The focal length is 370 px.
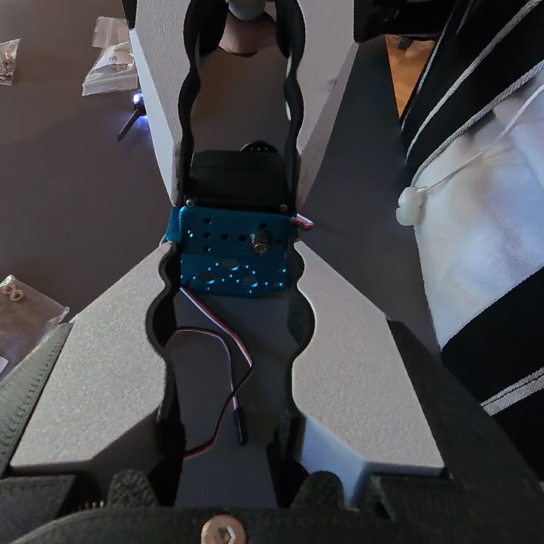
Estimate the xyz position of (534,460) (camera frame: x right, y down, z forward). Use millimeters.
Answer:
(97, 71, 151)

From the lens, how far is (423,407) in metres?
0.07

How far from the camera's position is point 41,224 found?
0.19 metres

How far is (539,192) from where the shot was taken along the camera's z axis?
15.9cm

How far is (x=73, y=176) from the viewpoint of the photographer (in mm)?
214

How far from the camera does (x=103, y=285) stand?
18.0 centimetres

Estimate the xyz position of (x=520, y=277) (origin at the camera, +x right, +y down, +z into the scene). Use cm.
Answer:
(9.4, 0.2, 15.6)

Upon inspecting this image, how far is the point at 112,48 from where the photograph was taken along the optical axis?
27.1 centimetres

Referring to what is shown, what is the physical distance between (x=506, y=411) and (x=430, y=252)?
83 mm

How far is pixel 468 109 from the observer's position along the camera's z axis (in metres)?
0.20

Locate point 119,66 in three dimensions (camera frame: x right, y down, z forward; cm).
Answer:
(-11.1, -14.7, 26.0)

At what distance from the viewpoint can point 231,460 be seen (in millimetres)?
150

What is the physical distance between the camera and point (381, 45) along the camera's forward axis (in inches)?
13.50
